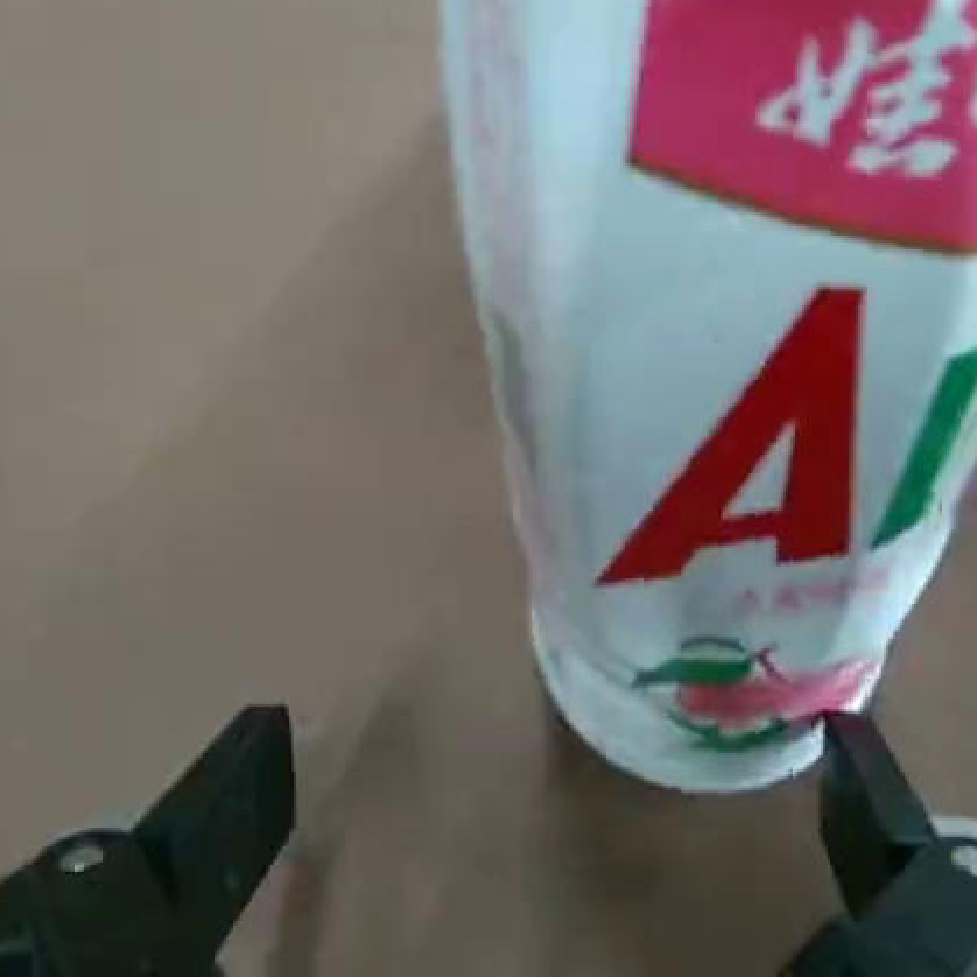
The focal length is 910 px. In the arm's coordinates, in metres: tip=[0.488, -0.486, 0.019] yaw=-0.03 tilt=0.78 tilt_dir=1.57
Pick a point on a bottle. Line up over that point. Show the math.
Bottle: pixel (796, 115)
Where the gripper would land: (562, 723)
Offset right in the image ≈ 0.025 m
Offset up in the image ≈ 0.000 m
Image right, in the arm's axes = (cos(yaw), sin(yaw)) = (cos(-0.03), sin(-0.03)) = (1.000, -0.030)
Image up, in the arm's axes = (-sin(yaw), cos(yaw)) = (0.030, 1.000)
Move = offset right × image right + offset up × image up = 0.025 × (1.000, -0.030) + 0.000 × (0.030, 1.000) = (0.025, -0.001) m
Goal = tip + move = (0.488, -0.486) + (0.025, -0.001) = (0.513, -0.487) m
Distance to move = √(0.025² + (-0.001)²) = 0.025 m
Lined up already (within 0.02 m)? 0.025 ≥ 0.02, so no
